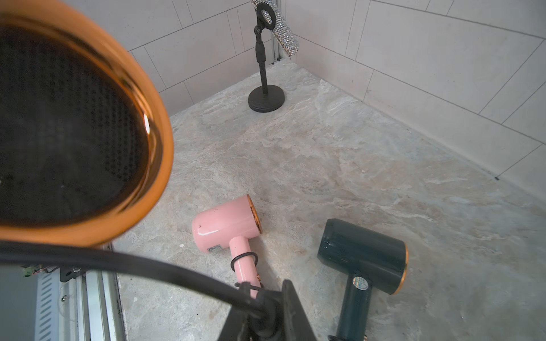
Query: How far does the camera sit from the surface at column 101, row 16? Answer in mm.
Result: 492
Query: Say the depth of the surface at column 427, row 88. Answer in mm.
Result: 424
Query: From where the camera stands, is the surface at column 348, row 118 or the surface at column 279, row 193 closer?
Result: surface at column 279, row 193
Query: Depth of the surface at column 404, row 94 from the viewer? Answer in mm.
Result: 470
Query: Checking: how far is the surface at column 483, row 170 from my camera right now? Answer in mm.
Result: 395
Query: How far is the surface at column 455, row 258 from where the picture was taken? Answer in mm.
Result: 318
